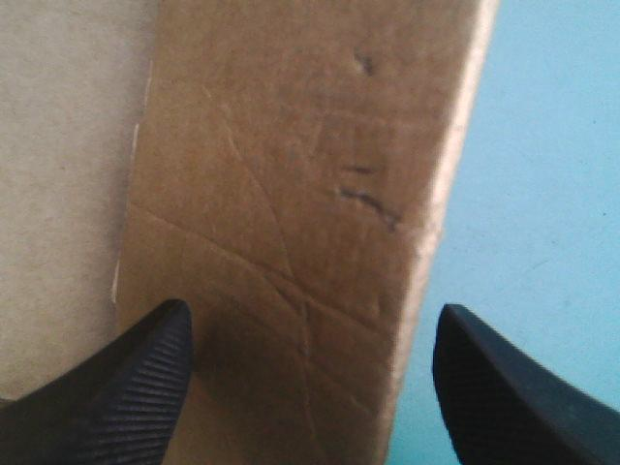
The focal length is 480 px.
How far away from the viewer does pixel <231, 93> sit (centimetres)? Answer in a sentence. Relative to the camera, pixel <231, 93> sits at a depth of 11.5cm.
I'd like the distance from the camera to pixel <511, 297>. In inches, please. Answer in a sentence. The camera is separated from pixel <511, 297> by 7.7in.
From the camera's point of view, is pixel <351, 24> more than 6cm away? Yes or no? yes
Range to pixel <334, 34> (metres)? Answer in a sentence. The depth of pixel <334, 34> is 0.092m.
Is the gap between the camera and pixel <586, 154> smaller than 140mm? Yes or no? no
